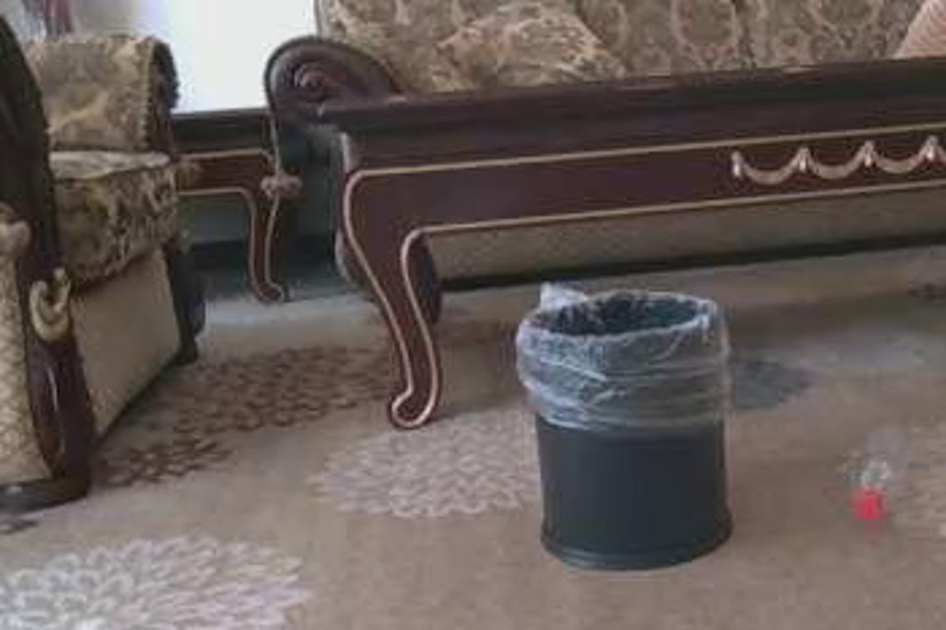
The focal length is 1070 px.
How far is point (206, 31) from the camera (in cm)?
338.7
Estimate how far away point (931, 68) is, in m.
1.656
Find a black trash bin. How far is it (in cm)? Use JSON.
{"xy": [625, 377], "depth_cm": 109.9}
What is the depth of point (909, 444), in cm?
149.0
